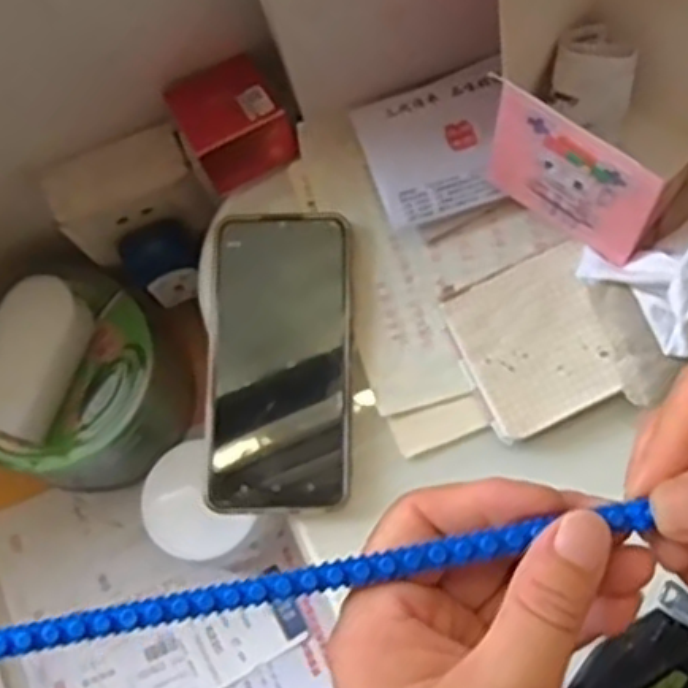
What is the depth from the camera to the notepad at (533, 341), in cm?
51.6
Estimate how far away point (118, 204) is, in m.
0.570
